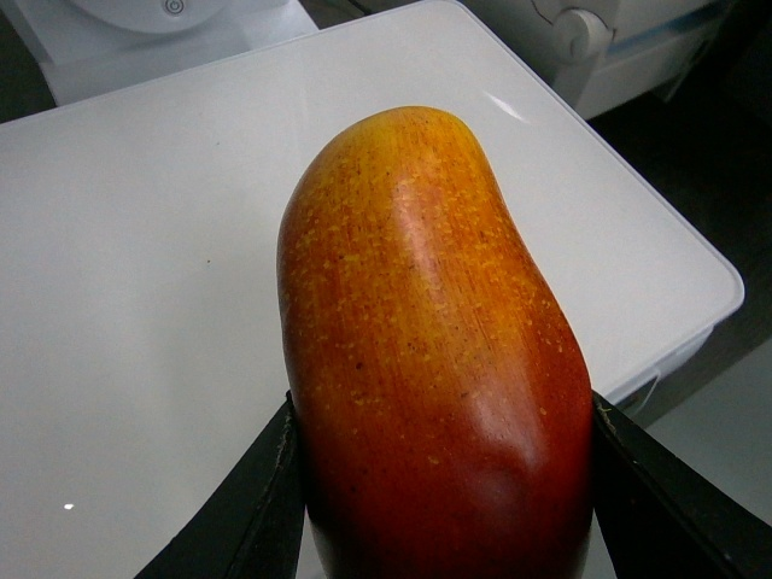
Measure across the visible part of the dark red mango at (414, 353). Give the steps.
True span ≈ 5.3 cm
Endpoints: (288, 374), (571, 329)
Apparent span = √((571 - 288)² + (374 - 329)²) = 287 px
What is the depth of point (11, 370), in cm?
22.1
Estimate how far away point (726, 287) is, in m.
0.263
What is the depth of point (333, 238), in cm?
8.6
